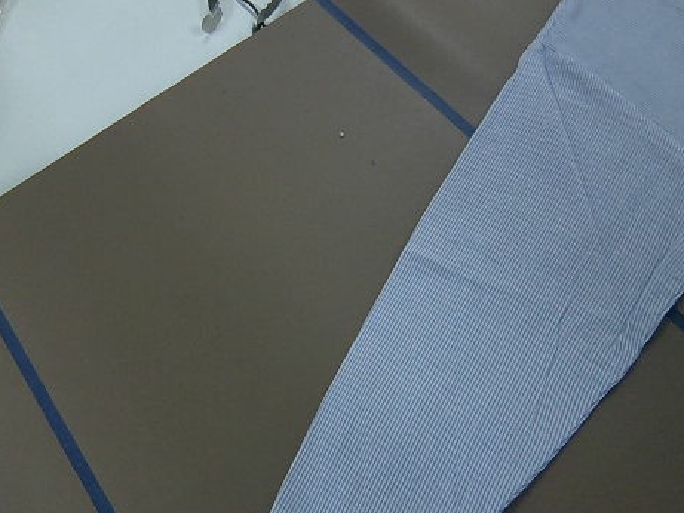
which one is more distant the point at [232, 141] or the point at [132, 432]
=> The point at [232, 141].
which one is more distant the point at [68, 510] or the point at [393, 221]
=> The point at [393, 221].
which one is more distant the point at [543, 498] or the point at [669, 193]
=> The point at [669, 193].
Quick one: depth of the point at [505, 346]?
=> 499 millimeters.
